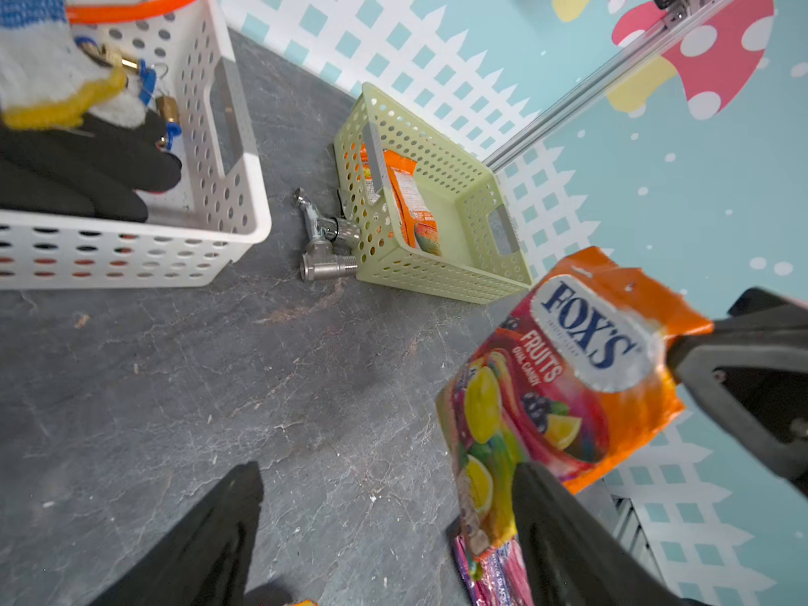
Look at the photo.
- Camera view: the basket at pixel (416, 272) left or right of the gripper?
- Right
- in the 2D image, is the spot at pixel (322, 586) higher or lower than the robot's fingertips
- Lower
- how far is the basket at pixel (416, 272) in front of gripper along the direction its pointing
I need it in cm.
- Roughly 28 cm
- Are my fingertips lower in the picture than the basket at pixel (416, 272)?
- Yes
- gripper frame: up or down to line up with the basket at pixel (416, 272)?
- Down
